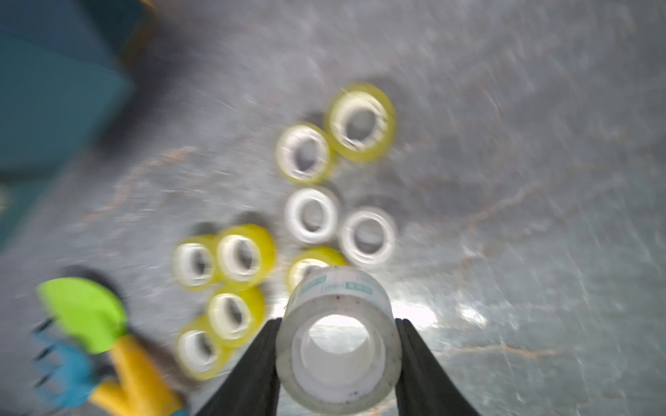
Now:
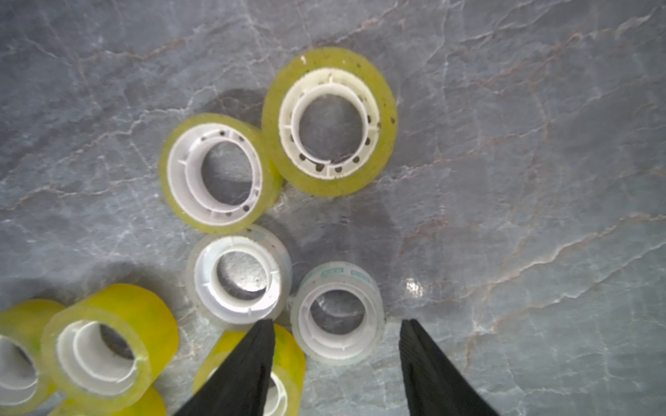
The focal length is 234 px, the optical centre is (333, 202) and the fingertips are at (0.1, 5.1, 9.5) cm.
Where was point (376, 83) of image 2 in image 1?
[382, 98]
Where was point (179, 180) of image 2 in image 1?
[283, 158]
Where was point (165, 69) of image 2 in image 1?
[276, 105]
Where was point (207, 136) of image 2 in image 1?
[298, 134]
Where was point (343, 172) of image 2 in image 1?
[366, 146]
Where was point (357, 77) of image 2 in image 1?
[372, 97]
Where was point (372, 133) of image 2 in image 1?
[382, 125]
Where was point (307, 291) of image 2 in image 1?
[350, 221]
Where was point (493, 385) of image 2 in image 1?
[486, 299]
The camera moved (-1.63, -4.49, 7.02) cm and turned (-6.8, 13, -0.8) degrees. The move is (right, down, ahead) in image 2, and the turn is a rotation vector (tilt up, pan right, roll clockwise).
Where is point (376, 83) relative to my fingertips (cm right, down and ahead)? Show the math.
Match in image 1: (382, 98)
Lens distortion: small
Without the rotation = (382, 98) rotated by (6.8, -13, 0.8) degrees = (331, 66)
Disparity in x = 331 - 376 = -45 px
Pixels from centre = 331 - 333 = -2 px
Depth = (focal length * move right - pixels from centre * move ahead) / disparity = (234 * (-1.63) - (-2) * 7.02) / (-45) = (-381.42 - (-14.04)) / (-45) = -367.38 / (-45) = 8.2 cm
Right of the camera ≈ 1.5 cm
Down from the camera ≈ -3.9 cm
From the fingertips = (right, down, depth) - fingertips = (1.5, -3.9, 8.2) - (0.1, 5.1, 9.5) = (1.4, -9.0, -1.3) cm
Would closing now pinch that exact spot? no
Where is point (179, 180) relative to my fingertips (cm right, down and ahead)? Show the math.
Match in image 1: (283, 158)
Lens distortion: small
Without the rotation = (283, 158) rotated by (6.8, -13, 0.8) degrees = (222, 122)
Disparity in y = 122 - 180 = -58 px
Pixels from centre = 122 - 202 = -80 px
Depth = (focal length * move down - pixels from centre * move ahead) / disparity = (234 * (-4.49) - (-80) * 7.02) / (-58) = (-1050.66 - (-561.6)) / (-58) = -489.06 / (-58) = 8.4 cm
Right of the camera = (x - centre x) * depth / focal length = (179 - 333) * 8.4 / 234 = -5.5 cm
Down from the camera = (y - centre y) * depth / focal length = (180 - 202) * 8.4 / 234 = -0.8 cm
From the fingertips = (right, down, depth) - fingertips = (-5.5, -0.8, 8.4) - (0.1, 5.1, 9.5) = (-5.6, -5.9, -1.1) cm
Would closing now pinch that exact spot? no
